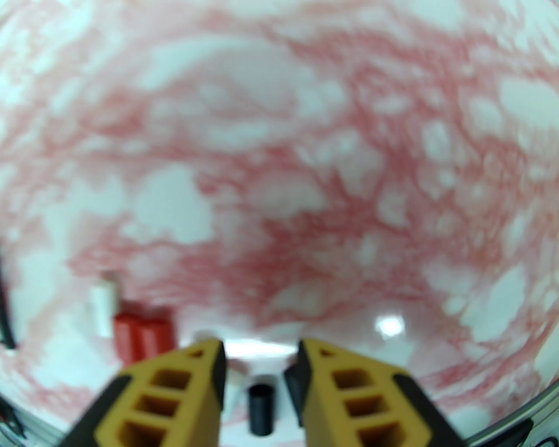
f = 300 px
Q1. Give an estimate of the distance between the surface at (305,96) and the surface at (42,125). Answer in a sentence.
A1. In the real scene, the surface at (305,96) and the surface at (42,125) are separated by 19.6 cm, point to point.

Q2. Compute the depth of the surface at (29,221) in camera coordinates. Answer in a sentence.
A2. The camera sees the surface at (29,221) at a depth of 16.6 cm.

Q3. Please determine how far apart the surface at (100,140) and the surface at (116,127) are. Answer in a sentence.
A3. distance from the surface at (100,140) to the surface at (116,127) is roughly 1.4 cm

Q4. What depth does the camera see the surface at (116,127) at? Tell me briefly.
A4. The surface at (116,127) sits 15.2 cm from the camera.

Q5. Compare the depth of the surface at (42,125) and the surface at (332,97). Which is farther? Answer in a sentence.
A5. Ranking the surface at (42,125) and the surface at (332,97) by depth, the farther comes out as the surface at (42,125).

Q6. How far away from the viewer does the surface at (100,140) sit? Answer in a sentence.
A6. Measured from the camera, the surface at (100,140) is 15.4 cm away.

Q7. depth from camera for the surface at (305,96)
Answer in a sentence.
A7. From where the picture was taken, the surface at (305,96) is about 13.3 cm away.

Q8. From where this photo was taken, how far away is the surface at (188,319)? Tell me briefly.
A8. The depth of the surface at (188,319) is 14.1 cm.

